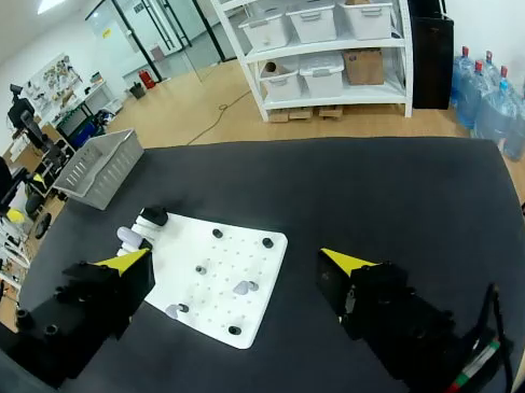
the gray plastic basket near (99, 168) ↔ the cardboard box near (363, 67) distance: 163.4 cm
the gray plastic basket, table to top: 7.9 cm
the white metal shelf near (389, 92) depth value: 129.5 cm
